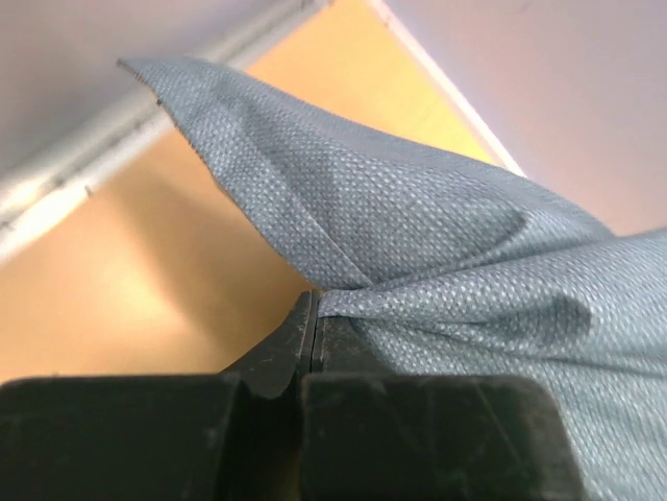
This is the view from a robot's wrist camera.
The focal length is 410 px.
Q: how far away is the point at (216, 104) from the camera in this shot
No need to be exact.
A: Around 7 inches.
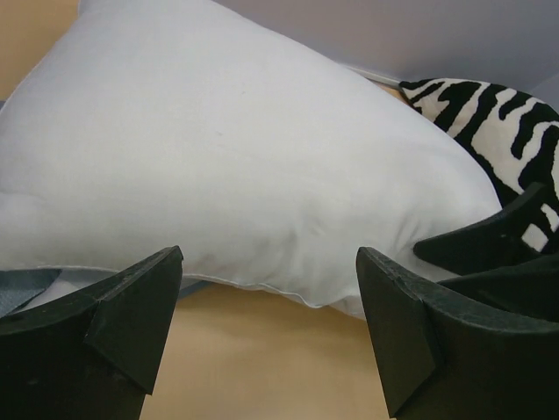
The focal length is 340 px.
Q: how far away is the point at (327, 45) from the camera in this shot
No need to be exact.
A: Around 26 inches.
